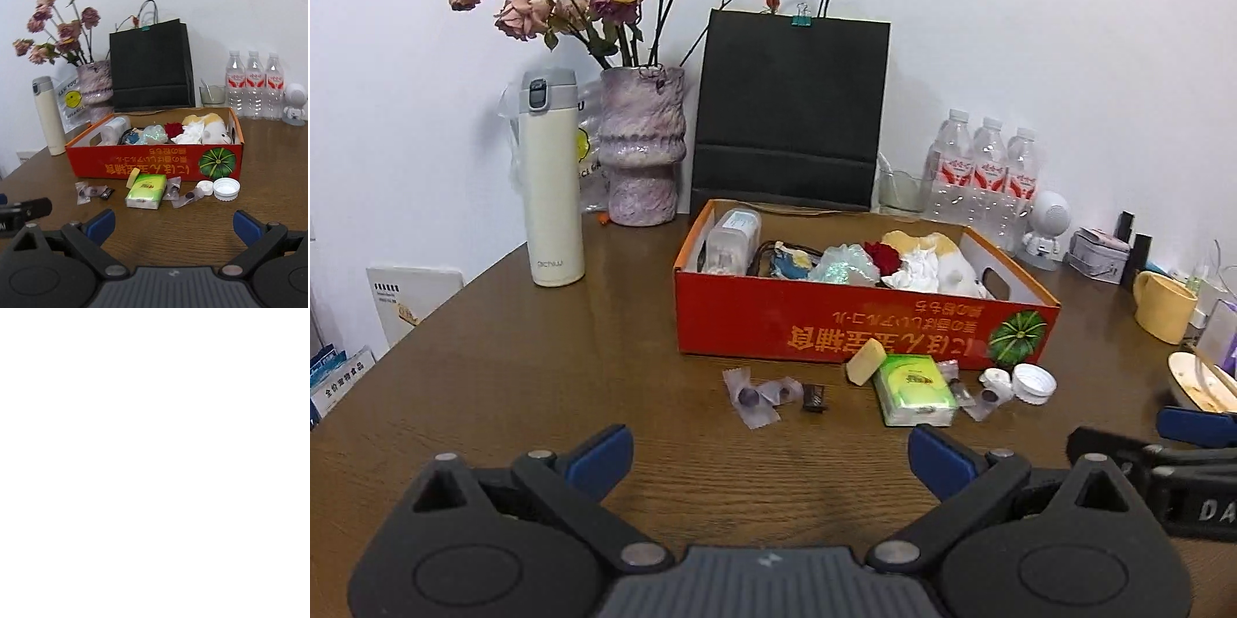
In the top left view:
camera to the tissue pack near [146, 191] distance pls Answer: 11.4 inches.
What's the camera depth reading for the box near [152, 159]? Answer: 12.7 inches.
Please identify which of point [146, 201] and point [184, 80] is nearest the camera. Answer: Point [146, 201].
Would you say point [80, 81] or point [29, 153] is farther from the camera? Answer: Point [29, 153].
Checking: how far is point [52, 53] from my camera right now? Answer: 22.0 inches.
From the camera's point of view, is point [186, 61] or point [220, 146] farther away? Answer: Point [186, 61].
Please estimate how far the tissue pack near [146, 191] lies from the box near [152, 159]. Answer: 2.3 inches.
